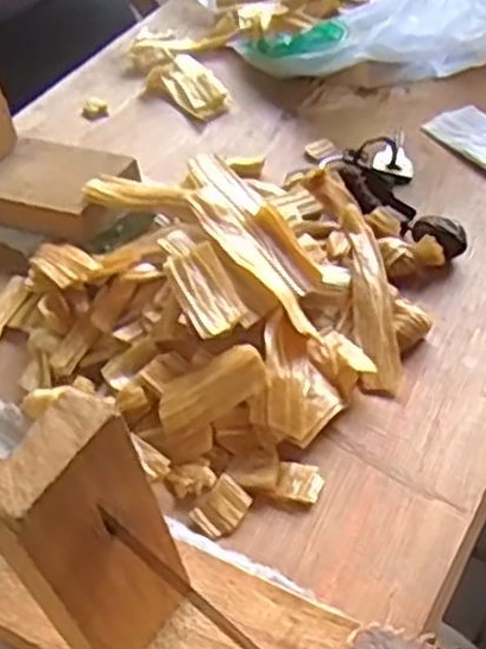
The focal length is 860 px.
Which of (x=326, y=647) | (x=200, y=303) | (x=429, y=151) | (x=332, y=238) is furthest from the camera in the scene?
(x=429, y=151)

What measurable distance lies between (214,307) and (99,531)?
158 millimetres

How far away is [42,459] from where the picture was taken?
0.227m

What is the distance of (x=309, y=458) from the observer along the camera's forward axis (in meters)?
0.368

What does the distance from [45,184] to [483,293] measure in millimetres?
247

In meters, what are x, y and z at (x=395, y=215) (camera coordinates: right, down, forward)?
(0.085, -0.060, 0.476)

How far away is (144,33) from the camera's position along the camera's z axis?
2.254ft

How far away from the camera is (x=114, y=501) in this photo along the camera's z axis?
0.801 feet

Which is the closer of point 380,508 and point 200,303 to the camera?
point 380,508

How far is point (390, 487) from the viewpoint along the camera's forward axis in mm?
353

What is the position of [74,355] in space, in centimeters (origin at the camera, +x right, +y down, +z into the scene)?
(-8.0, 1.6, 41.5)

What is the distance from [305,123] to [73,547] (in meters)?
0.396

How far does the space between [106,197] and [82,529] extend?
0.855 ft

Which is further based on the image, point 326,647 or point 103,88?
point 103,88

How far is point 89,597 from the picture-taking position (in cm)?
25.0

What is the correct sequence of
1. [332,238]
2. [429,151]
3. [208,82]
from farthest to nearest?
[208,82], [429,151], [332,238]

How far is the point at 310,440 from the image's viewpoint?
0.368m

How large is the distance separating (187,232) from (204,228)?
0.041ft

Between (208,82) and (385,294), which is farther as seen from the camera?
(208,82)

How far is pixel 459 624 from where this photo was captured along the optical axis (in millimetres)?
807

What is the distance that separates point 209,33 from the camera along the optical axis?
65.9cm

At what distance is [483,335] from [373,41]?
8.44 inches

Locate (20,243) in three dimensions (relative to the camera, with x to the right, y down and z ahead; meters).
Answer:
(-0.125, -0.045, 0.502)
